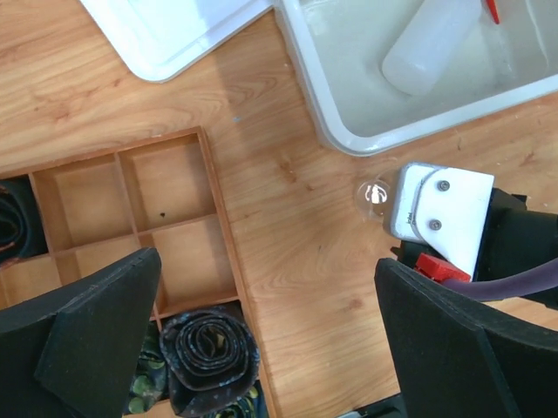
<question>lateral offset of the white squeeze bottle from the end effector's fingertips. (in cm) A rough figure will do.</question>
<answer>16 cm right</answer>
<question>Compute the distance along the gripper's forward axis from the finger tips to the white squeeze bottle. (in cm) A rough figure will do.</question>
<answer>29 cm</answer>
<question>what's the forward distance to the wooden tray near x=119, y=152 from the fingertips along the tool axis
(in cm) A rough figure will do.</question>
<answer>20 cm</answer>
<question>Side offset from my fingertips to the wooden tray, in cm? A rough figure will do.</question>
<answer>15 cm left</answer>
